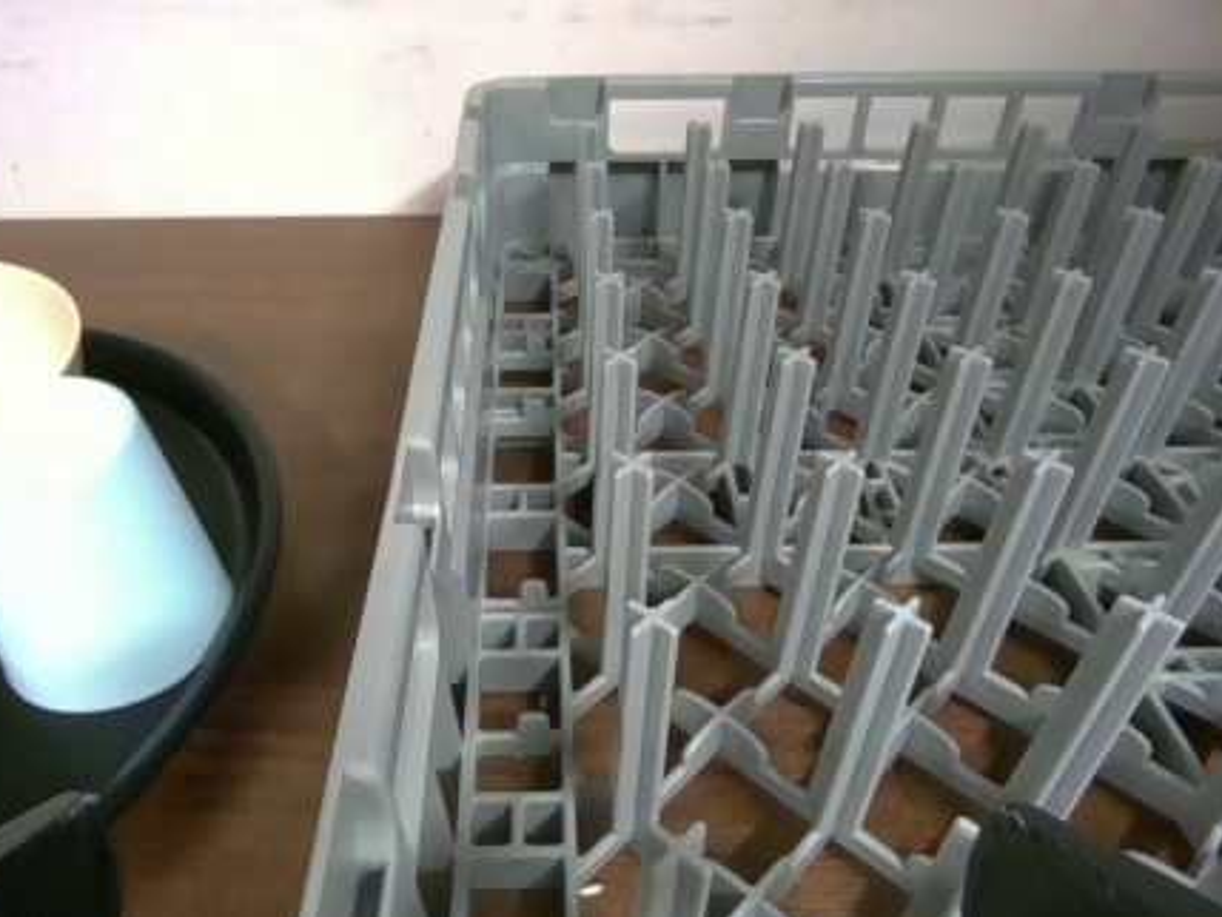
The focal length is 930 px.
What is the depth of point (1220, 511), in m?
0.25
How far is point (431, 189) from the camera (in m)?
0.59
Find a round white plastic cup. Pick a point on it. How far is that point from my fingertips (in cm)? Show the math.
Where the fingertips would meet: at (539, 849), depth ≈ 9.5 cm
Round white plastic cup: at (89, 565), depth ≈ 26.3 cm
Forward = object depth − fingertip depth = 26.3 − 9.5 = 16.8 cm
Right of the fingertips ≈ -12.9 cm
Down from the fingertips ≈ -1.9 cm
Distance = √(forward² + right² + down²) = √(16.8² + (-12.9)² + (-1.9)²) = 21.3 cm
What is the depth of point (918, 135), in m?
0.44
